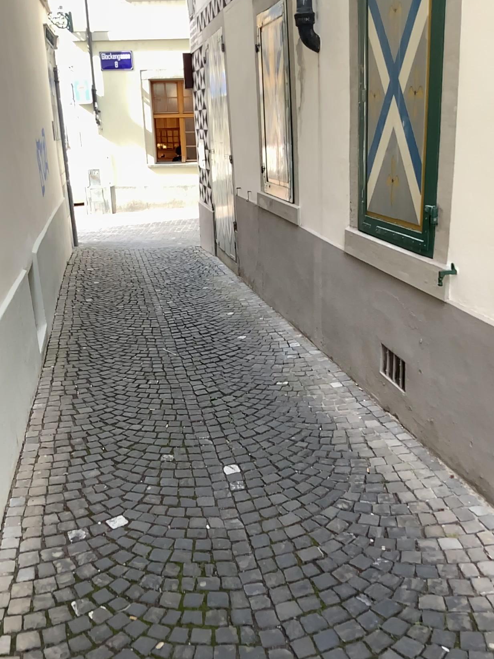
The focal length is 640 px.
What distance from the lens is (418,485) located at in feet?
9.71

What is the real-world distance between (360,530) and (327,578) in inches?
13.2

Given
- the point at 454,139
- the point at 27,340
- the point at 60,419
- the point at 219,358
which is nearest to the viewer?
the point at 454,139

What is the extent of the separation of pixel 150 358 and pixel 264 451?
1719 millimetres

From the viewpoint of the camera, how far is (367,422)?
3.66 metres

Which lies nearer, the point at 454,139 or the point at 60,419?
the point at 454,139

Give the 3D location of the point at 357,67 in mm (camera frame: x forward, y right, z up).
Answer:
(3663, 633, 1494)

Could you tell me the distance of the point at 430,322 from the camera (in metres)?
3.14

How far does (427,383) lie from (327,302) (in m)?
1.48

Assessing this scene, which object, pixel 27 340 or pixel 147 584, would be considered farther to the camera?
pixel 27 340

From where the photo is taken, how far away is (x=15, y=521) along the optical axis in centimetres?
274

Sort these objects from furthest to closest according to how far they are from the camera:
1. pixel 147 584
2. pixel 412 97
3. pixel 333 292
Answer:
pixel 333 292
pixel 412 97
pixel 147 584

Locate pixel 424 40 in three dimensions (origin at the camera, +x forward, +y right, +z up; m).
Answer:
(2.91, 0.80, 1.31)

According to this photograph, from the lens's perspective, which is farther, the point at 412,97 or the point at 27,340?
the point at 27,340

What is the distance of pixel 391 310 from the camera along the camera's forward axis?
3.57 metres

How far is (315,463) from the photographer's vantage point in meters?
3.24

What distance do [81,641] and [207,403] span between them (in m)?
2.04

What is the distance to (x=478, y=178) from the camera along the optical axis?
263 centimetres

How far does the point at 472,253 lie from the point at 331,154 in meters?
1.79

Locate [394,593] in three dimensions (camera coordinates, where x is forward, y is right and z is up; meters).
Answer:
(2.30, 0.53, -0.96)

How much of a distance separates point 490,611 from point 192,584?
1.06m

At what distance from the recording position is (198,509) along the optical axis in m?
2.89

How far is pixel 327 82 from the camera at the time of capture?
13.5 feet
